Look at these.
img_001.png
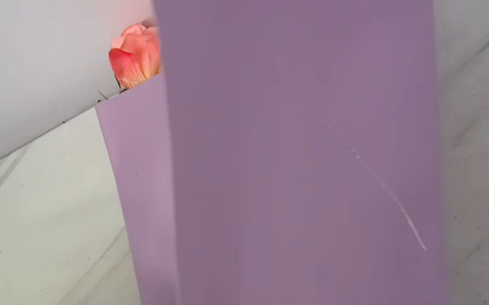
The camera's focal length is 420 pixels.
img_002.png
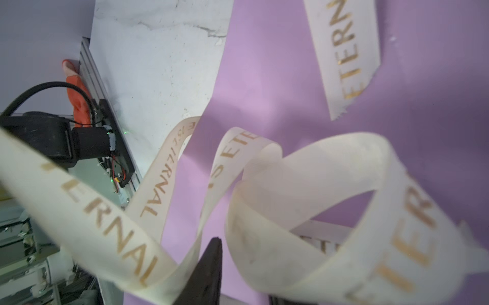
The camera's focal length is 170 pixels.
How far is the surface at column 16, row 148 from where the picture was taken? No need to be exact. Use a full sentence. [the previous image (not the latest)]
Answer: The surface at column 16, row 148 appears at a camera distance of 0.58 m.
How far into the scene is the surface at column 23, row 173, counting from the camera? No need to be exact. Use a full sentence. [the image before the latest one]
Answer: The camera sees the surface at column 23, row 173 at a depth of 0.52 m.
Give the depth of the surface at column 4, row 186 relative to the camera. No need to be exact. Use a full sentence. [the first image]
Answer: The z-distance from the camera to the surface at column 4, row 186 is 0.53 m.
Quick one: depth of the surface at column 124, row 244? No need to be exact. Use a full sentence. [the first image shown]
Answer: The estimated depth of the surface at column 124, row 244 from the camera is 0.38 m.
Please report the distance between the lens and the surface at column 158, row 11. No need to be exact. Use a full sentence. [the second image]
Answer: The camera sees the surface at column 158, row 11 at a depth of 0.24 m.
